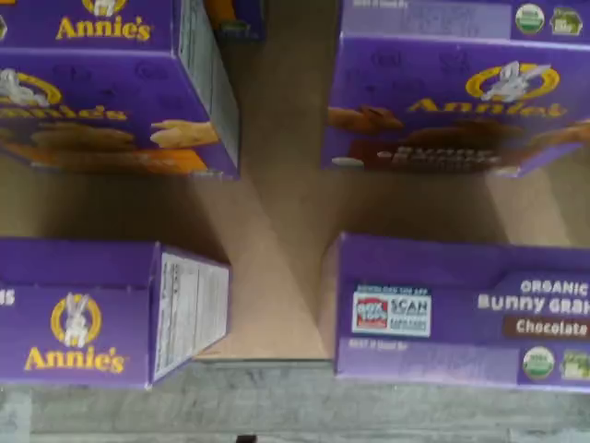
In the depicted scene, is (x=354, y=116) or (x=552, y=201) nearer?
(x=354, y=116)

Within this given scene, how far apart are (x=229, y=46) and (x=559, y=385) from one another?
0.309 m

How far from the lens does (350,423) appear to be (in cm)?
43.6

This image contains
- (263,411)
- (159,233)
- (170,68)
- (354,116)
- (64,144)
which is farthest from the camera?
(263,411)

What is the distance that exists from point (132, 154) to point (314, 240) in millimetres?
134

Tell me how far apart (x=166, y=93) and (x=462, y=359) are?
15.2 centimetres

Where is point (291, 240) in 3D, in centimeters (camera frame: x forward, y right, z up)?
(38.1, -0.8, -0.6)

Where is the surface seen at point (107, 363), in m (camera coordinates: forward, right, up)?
(0.177, -0.062, -0.042)

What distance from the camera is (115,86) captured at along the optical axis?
0.218 metres

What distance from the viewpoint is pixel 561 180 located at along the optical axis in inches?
15.06

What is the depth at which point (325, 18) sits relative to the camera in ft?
1.294

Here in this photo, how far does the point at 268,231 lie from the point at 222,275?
6.1 centimetres

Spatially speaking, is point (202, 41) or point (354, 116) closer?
point (202, 41)

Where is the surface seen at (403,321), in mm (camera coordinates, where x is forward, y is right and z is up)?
(177, 32, -29)

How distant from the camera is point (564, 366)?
176mm

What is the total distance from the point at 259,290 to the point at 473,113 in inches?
7.41

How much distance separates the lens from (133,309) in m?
0.178

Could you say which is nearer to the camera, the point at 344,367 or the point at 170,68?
the point at 344,367

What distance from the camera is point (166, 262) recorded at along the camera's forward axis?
0.628 feet

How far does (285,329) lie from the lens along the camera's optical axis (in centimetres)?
37.7

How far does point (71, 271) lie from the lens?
0.179 metres

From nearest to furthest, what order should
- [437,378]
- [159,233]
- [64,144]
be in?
[437,378] < [64,144] < [159,233]

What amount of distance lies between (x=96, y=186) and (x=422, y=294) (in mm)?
274
